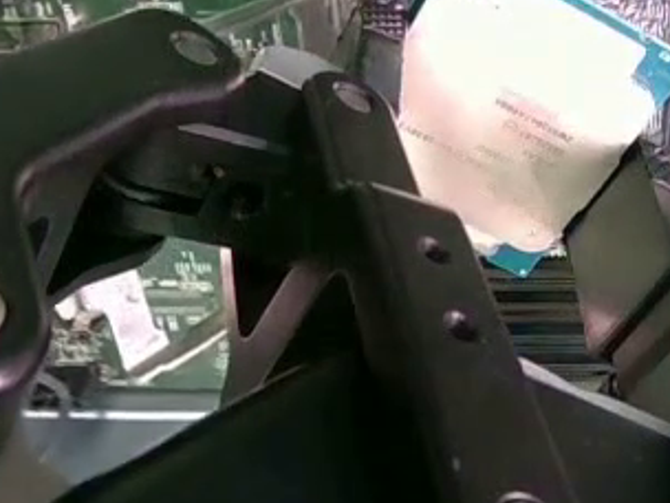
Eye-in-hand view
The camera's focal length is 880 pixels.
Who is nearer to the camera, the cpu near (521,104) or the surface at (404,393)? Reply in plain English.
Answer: The surface at (404,393) is closer to the camera.
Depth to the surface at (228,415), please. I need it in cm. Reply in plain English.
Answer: The depth is 7.2 centimetres.
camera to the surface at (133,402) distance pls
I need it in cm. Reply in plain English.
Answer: Looks like 25.2 centimetres.
